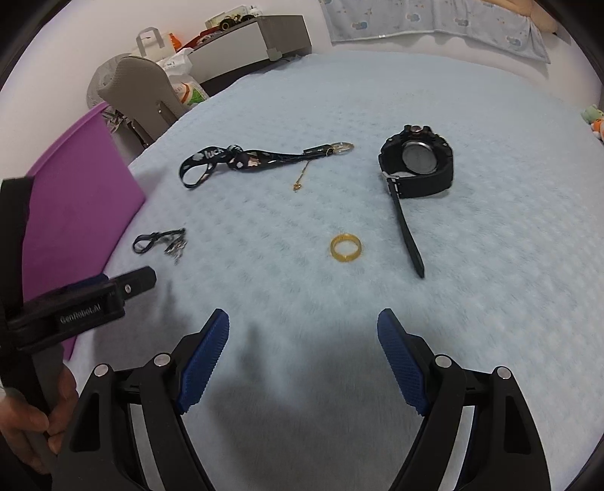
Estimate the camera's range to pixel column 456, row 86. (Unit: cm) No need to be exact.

about 32 cm

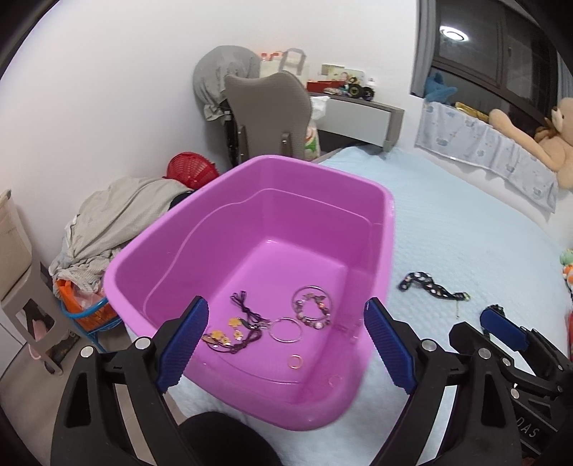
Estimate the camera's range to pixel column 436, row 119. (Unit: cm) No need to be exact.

about 94 cm

